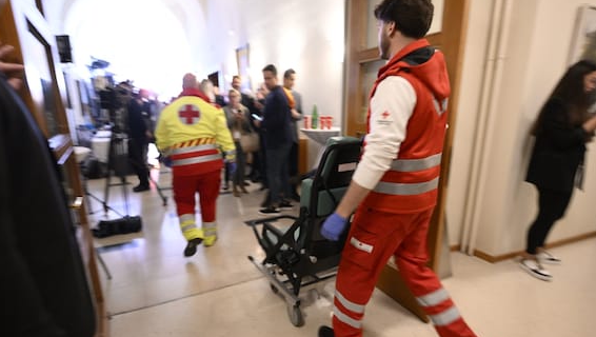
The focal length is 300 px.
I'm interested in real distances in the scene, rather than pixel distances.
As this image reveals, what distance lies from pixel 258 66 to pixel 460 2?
5.16 meters

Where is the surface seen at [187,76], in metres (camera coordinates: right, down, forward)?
(-0.95, -0.79, 2.55)

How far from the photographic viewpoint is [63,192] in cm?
77

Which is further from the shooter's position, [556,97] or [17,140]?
[556,97]

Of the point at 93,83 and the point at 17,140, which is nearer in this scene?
the point at 17,140

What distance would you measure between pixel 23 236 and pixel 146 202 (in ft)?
12.9

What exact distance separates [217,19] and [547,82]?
26.6 feet

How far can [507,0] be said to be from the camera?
7.08 ft

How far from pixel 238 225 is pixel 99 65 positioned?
7435 mm

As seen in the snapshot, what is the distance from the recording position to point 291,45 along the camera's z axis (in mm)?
4817

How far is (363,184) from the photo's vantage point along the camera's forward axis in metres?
1.20

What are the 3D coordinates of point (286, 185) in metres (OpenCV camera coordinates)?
(-0.14, 0.23, 3.91)

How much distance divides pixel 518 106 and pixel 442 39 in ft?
3.55

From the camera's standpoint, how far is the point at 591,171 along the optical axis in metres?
2.80

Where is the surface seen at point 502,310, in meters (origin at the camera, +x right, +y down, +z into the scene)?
(1.33, 0.92, 1.96)

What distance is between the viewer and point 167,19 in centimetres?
1193

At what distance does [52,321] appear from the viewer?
514mm

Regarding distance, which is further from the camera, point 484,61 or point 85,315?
point 484,61

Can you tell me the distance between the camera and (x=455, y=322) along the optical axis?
1361 mm

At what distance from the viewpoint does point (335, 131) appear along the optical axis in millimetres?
3484

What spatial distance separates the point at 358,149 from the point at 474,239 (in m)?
1.69

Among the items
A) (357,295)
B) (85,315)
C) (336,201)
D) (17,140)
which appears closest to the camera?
(17,140)

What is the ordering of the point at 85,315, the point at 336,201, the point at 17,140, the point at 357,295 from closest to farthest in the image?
the point at 17,140
the point at 85,315
the point at 357,295
the point at 336,201
